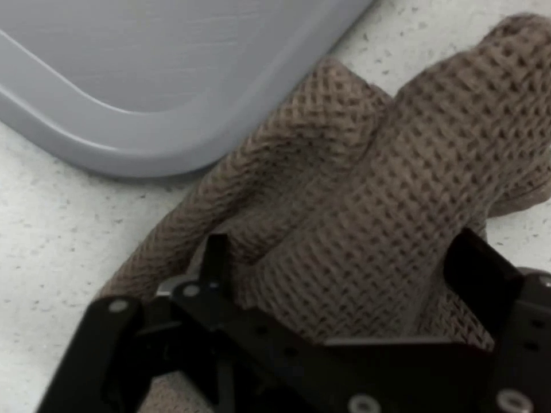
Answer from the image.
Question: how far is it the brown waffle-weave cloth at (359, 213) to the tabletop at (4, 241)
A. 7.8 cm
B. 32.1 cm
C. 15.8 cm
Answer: C

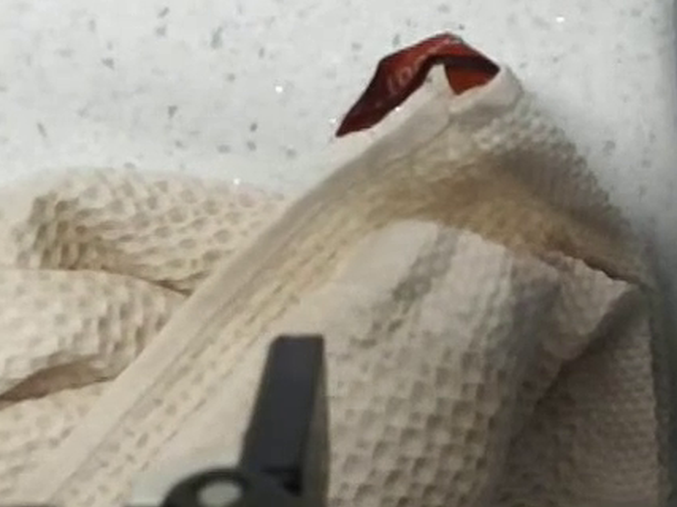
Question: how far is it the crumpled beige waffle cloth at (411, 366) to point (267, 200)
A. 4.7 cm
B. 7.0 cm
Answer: B

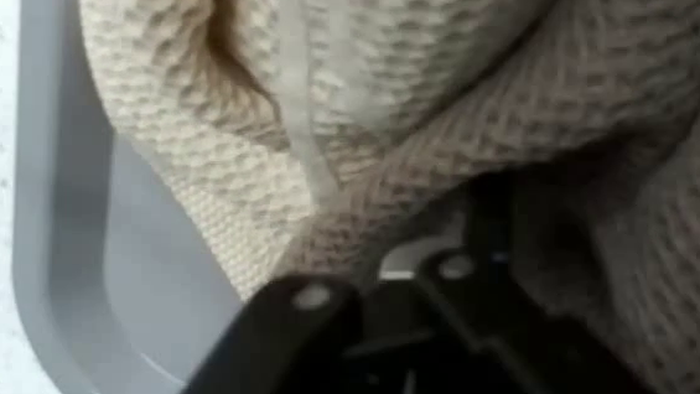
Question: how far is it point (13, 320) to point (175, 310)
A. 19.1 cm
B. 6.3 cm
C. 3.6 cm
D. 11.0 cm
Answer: B

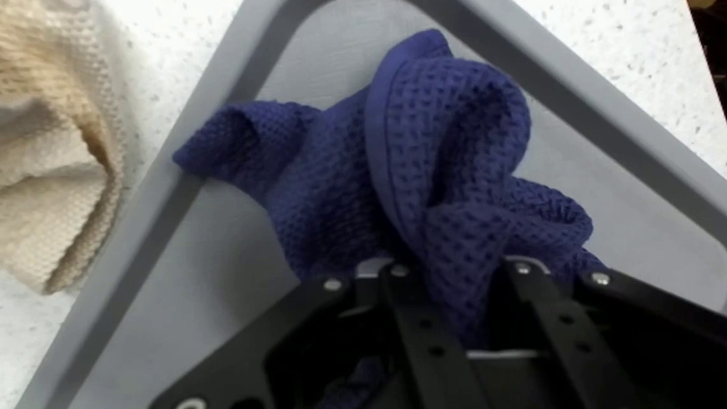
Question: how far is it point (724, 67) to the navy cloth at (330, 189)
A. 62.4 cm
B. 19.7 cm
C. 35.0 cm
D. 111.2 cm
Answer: C

